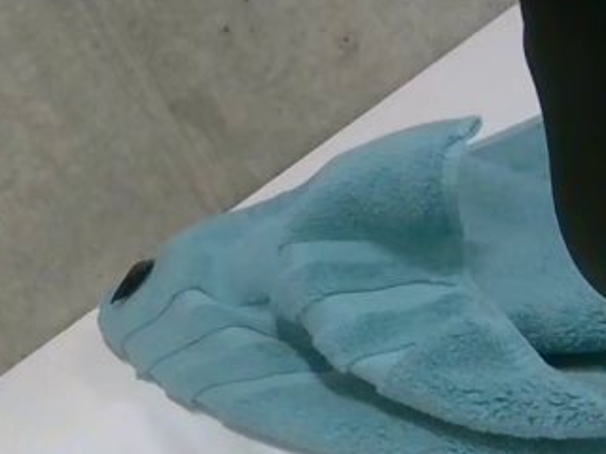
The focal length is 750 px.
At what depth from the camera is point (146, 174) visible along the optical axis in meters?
0.690

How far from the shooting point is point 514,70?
2.426ft

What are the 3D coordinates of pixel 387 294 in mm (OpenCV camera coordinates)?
(41, 33, 382)

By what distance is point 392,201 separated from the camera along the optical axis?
0.386m

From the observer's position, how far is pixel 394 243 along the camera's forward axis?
1.291ft

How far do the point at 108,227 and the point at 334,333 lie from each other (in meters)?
0.375

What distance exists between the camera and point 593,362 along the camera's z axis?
14.09 inches

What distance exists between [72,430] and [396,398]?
0.281 m

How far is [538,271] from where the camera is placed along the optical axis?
397 mm

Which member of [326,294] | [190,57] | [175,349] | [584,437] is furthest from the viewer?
[190,57]

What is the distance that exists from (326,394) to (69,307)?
1.167ft

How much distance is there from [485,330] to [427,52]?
0.540m

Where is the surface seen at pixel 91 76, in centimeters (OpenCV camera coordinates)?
(-19.0, -13.5, 64.7)

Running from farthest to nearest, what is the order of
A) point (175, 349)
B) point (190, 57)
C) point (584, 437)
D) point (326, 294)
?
point (190, 57) > point (175, 349) > point (326, 294) > point (584, 437)

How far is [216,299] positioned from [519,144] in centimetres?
24.2

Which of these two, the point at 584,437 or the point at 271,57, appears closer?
the point at 584,437

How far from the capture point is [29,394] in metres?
0.603

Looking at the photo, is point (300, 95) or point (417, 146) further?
point (300, 95)

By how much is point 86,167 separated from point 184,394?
0.884 ft

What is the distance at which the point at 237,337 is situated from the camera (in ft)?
1.562

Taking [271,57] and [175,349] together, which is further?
[271,57]

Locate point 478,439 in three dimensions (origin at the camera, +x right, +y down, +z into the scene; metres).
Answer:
(0.076, 0.093, 0.340)

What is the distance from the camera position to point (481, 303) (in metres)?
0.366
